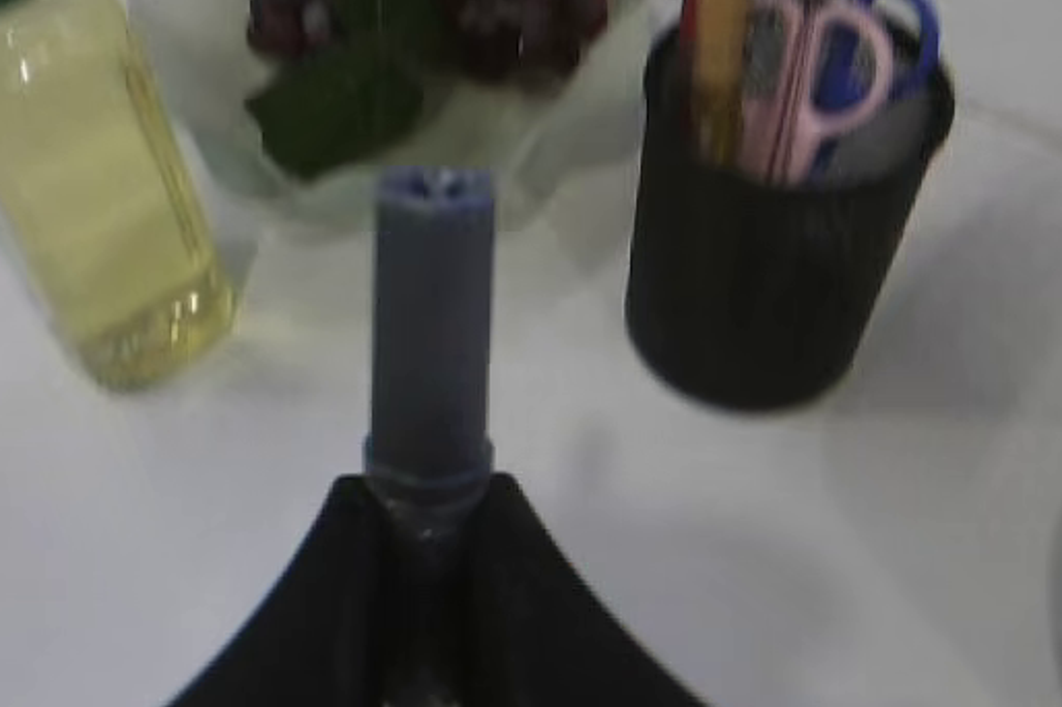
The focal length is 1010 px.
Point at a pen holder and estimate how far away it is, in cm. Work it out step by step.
Position in the image: (757, 280)
Edge pixels: (638, 211), (896, 245)
Span in the image = sqrt((896 - 638)**2 + (245 - 211)**2) = 260 px
Physical span ~ 7.3 cm
Distance = focal length * physical span / span in the image = 1010 * 7.3 / 260 = 28.4 cm
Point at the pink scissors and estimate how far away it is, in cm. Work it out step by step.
Position in the image: (788, 129)
Edge pixels: (756, 86), (887, 97)
Span in the image = sqrt((887 - 756)**2 + (97 - 86)**2) = 131 px
Physical span ~ 3.6 cm
Distance = focal length * physical span / span in the image = 1010 * 3.6 / 131 = 27.8 cm
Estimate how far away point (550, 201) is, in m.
0.41
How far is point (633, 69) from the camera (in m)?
0.40
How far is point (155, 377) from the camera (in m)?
0.37
